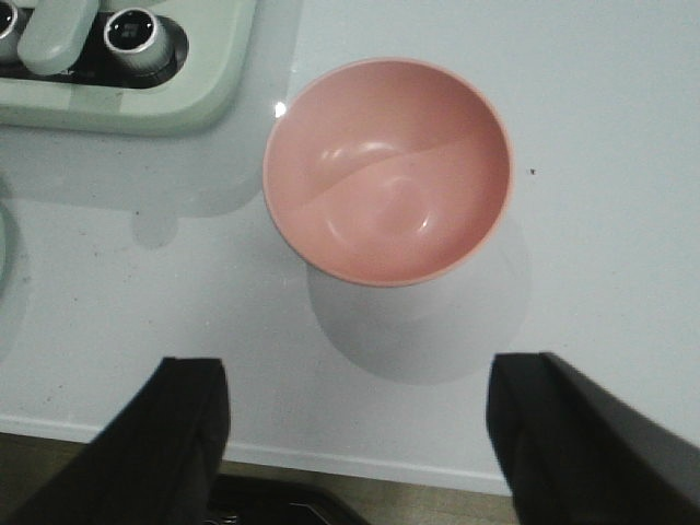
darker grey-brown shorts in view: No.
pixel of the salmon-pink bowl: (389, 171)
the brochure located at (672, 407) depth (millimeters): Not in the image.
